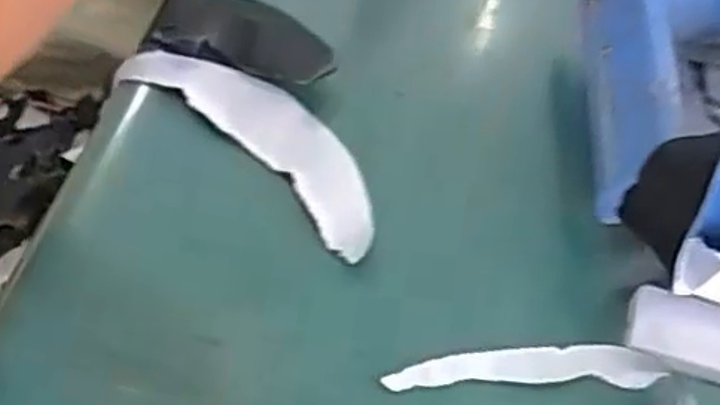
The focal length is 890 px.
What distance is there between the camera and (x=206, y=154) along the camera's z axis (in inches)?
14.09

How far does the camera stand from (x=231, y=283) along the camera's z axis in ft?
1.079

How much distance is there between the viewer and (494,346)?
0.326 metres

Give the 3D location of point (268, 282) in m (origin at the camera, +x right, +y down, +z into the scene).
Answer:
(-0.034, 0.030, 0.331)

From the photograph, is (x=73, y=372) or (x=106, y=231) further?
(x=106, y=231)

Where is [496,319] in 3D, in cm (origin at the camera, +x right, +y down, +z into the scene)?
(4.8, 4.3, 33.3)

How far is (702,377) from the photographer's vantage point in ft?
1.065

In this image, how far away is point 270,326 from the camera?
1.050 feet

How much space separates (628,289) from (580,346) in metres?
0.033

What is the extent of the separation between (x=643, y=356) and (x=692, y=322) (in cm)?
2.2

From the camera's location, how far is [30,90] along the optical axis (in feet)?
2.948

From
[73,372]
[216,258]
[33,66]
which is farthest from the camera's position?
[33,66]

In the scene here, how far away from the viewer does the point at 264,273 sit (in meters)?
0.333

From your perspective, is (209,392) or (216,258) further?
(216,258)

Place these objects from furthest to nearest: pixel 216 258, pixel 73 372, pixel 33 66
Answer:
pixel 33 66 > pixel 216 258 > pixel 73 372

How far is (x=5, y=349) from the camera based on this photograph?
301 millimetres

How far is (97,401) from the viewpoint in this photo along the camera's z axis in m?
0.297

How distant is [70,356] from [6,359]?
0.074ft

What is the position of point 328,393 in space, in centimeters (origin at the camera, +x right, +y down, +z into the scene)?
(-1.1, 6.7, 31.0)

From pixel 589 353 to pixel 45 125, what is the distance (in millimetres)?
710

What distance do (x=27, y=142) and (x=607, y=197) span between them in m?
0.703

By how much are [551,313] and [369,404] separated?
0.076 meters

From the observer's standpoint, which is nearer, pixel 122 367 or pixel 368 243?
pixel 122 367
